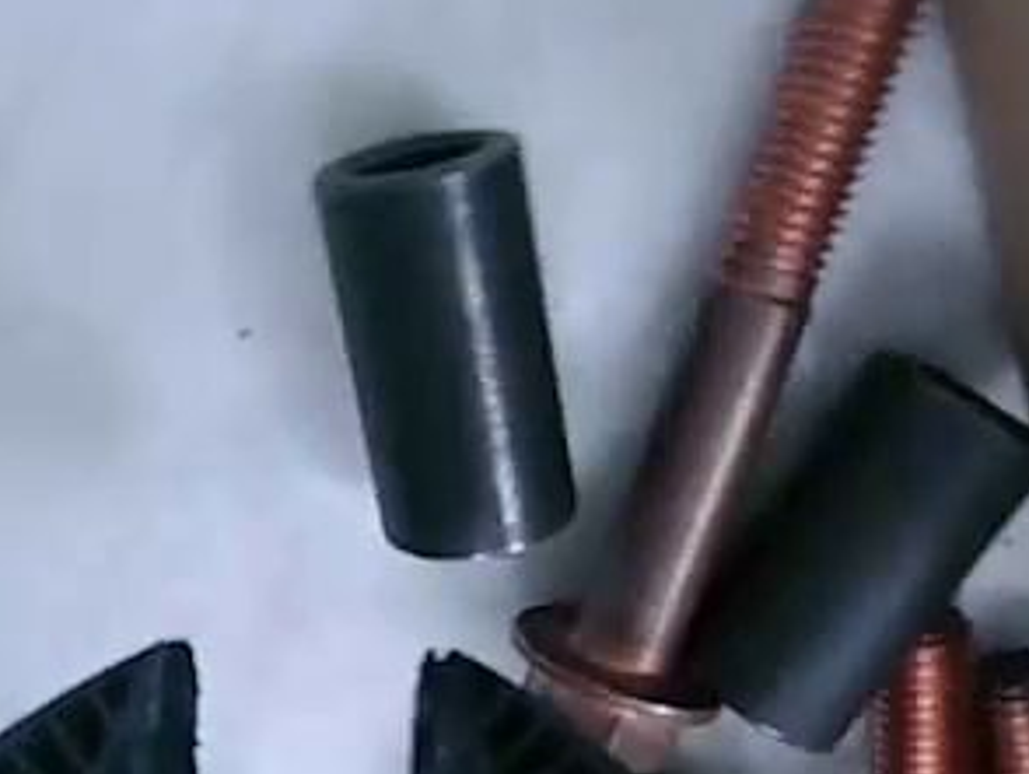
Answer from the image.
The length of the loose black sleeve at pixel (442, 344) is what?
Answer: 3.7 cm
The loose black sleeve at pixel (442, 344): how wide?
Answer: 1.7 cm
Can you measure the copper bolt at pixel (722, 365) to the loose black sleeve at pixel (442, 344)?
Answer: 2.8 cm
